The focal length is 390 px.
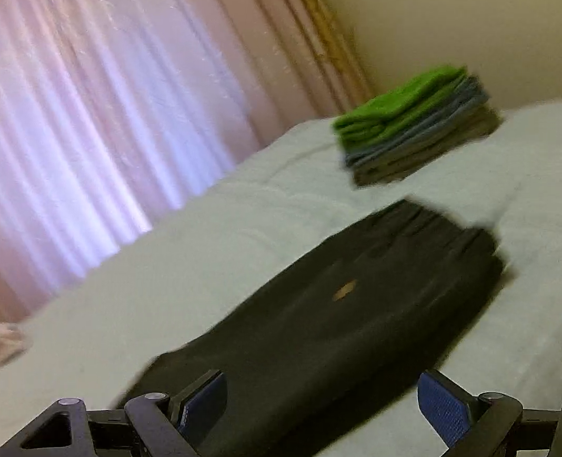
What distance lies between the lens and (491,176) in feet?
1.538

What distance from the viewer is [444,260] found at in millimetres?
280

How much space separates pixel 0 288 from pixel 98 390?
5.518 ft

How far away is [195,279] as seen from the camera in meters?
0.720

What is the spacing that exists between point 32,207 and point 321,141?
154.5cm

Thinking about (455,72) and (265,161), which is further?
(265,161)

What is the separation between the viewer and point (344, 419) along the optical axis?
229 mm

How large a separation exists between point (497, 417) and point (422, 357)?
18.0 centimetres

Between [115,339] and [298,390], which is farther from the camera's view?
[115,339]

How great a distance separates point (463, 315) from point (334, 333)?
9.7 centimetres

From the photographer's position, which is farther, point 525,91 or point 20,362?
point 525,91

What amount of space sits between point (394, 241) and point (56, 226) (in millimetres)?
1948

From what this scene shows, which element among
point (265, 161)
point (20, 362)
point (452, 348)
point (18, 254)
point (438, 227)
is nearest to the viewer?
point (452, 348)

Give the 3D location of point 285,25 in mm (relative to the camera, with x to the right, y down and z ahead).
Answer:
(2, -1183, 2071)

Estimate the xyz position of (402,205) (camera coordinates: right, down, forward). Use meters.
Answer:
(0.122, -0.025, 0.383)

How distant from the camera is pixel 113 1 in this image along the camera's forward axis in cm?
176.6

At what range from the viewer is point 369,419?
221 mm

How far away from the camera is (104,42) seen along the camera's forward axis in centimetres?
178.7

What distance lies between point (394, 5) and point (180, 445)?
226.3 cm

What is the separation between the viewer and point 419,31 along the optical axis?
182.6 centimetres

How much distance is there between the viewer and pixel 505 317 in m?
0.241

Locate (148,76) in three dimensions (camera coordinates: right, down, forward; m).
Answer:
(-0.705, -0.817, 1.894)

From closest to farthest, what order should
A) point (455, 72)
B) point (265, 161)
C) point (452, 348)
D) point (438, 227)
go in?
point (452, 348), point (438, 227), point (455, 72), point (265, 161)
